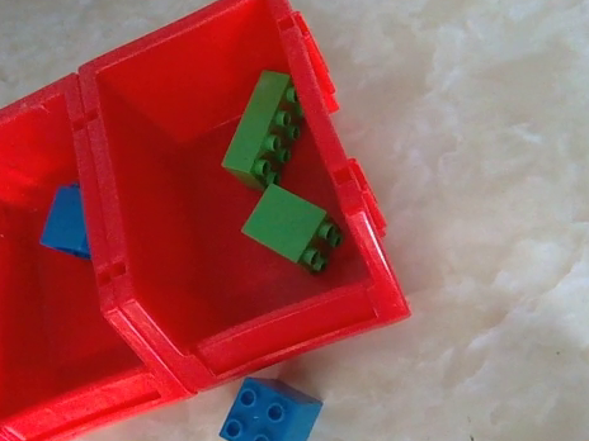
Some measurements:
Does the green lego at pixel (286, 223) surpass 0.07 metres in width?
No.
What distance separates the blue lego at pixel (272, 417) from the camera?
Looks like 24 centimetres.
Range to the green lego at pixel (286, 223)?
Estimated at 26 centimetres.
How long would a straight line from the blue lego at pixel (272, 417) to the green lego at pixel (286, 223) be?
Looks like 10 centimetres.
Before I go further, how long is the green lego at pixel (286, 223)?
About 5 centimetres, I think.
